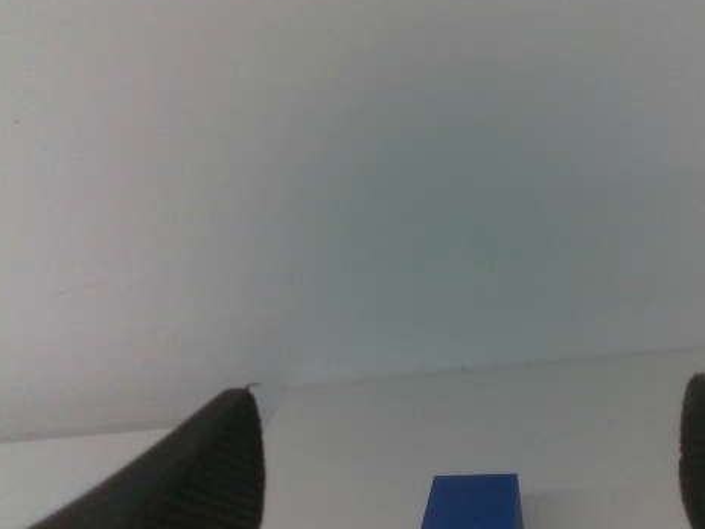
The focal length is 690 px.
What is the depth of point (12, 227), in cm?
62.6
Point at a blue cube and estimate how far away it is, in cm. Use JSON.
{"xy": [474, 503], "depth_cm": 38.2}
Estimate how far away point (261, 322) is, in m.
0.651
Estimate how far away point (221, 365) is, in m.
0.667
